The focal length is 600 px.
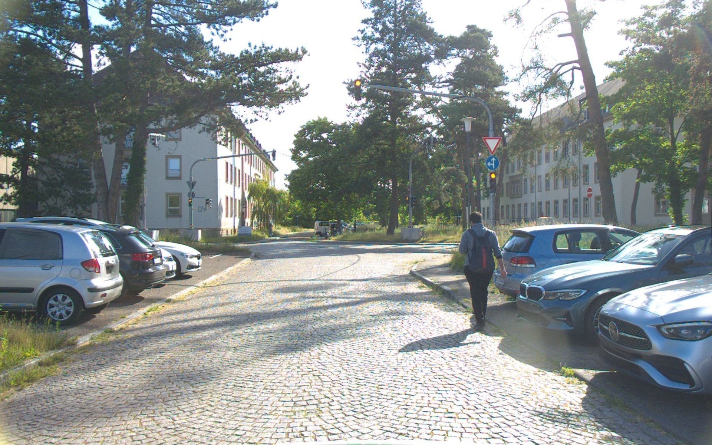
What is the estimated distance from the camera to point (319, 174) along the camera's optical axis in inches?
2853

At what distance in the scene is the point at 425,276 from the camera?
653 inches

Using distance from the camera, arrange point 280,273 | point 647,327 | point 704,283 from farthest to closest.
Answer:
1. point 280,273
2. point 704,283
3. point 647,327

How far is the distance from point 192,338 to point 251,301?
3.86m

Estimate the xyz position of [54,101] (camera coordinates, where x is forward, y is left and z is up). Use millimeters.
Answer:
(24450, 12537, 4573)

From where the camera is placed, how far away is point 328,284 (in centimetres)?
1507

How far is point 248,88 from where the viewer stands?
2784 centimetres

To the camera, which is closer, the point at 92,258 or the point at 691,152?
the point at 92,258

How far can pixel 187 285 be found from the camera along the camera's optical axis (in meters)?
15.8

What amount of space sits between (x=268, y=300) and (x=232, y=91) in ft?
56.8

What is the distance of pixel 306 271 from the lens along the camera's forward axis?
19.1 m

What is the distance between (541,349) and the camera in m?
7.55

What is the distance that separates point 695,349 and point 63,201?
60536mm

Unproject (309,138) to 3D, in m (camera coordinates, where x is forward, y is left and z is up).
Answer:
(66.74, 5.79, 8.54)

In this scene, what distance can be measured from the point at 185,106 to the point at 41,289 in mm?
21420

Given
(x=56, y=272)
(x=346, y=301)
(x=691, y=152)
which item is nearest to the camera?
(x=56, y=272)

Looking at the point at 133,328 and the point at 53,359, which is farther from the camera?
the point at 133,328

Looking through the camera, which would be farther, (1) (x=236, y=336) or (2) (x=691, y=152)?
(2) (x=691, y=152)

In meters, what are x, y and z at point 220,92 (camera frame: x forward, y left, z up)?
(26.85, 6.35, 5.41)

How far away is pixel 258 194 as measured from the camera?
251 ft

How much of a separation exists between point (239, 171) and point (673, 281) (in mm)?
68448

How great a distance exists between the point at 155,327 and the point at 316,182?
185 ft

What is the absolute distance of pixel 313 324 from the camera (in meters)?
8.92
